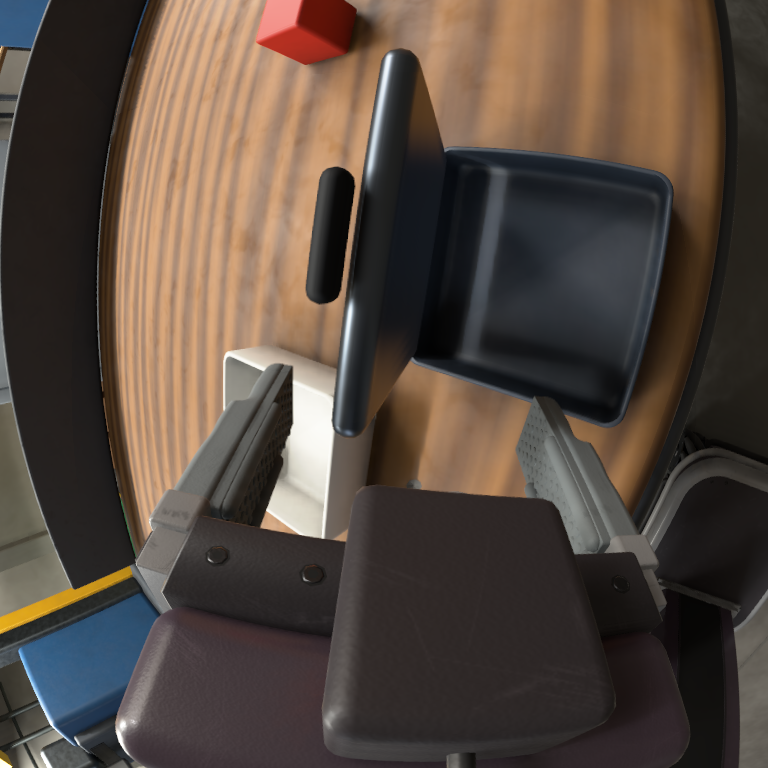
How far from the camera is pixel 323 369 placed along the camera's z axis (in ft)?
0.981

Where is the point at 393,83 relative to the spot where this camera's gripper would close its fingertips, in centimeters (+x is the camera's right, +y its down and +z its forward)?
(-0.9, -8.8, -7.5)

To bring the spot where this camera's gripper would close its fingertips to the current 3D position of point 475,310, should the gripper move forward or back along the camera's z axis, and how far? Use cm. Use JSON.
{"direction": "forward", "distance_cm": 7.6}

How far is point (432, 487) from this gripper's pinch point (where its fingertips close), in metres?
0.141

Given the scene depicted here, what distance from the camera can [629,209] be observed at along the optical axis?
169 millimetres

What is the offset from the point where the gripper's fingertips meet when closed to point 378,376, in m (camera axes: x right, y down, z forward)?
(-0.013, -0.013, -0.037)

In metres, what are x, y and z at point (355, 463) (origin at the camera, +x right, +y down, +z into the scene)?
(-0.021, 0.059, 0.289)

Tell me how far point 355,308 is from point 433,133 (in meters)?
0.082

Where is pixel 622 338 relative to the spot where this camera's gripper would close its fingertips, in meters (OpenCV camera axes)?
(0.117, -0.035, 0.029)

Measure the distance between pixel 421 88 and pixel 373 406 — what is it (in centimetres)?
9.7

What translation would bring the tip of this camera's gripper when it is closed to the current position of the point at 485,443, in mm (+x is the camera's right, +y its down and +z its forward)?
(55, 28, 93)

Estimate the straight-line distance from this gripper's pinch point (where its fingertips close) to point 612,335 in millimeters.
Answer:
123

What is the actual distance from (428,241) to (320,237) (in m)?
0.097

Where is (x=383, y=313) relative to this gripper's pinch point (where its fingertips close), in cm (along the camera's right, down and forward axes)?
(-1.1, -3.0, -5.0)

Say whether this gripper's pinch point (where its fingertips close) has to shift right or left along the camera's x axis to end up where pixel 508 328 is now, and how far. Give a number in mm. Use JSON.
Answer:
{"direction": "right", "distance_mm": 62}

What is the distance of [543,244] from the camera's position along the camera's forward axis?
20.2 cm

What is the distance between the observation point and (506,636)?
3.5cm

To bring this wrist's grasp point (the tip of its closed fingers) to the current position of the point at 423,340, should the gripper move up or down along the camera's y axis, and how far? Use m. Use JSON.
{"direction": "up", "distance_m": 0.038}

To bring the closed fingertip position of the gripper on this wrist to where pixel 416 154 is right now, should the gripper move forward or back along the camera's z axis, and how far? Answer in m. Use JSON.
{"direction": "back", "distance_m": 0.052}

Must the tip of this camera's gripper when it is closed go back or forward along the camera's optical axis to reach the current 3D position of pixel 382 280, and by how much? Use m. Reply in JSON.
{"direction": "back", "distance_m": 0.056}
